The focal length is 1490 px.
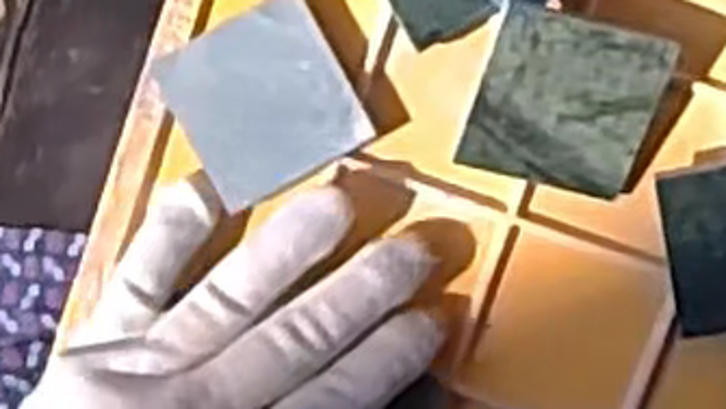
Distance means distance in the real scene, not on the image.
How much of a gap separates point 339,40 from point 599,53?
7.4 cm

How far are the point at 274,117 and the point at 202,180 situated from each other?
2.9cm

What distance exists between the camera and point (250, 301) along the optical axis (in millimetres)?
418

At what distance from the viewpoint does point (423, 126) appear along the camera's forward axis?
0.438m

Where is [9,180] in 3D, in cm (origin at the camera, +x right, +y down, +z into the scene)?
(-11.3, -0.8, 47.2)

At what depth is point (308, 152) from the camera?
1.419ft

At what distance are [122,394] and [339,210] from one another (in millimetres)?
79

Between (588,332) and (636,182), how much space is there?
46 millimetres

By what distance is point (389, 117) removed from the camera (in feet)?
1.431

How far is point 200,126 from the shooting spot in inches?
17.03

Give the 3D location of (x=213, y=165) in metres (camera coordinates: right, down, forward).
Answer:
(-0.044, -0.011, 0.435)

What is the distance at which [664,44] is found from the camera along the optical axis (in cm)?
40.9

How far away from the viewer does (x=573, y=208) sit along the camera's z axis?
43.7cm

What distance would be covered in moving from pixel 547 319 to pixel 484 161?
0.171ft

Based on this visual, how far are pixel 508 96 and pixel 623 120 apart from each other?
33 mm

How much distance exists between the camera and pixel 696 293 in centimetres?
42.2

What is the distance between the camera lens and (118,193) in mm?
441

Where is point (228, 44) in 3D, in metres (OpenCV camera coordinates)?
(-0.038, -0.046, 0.425)
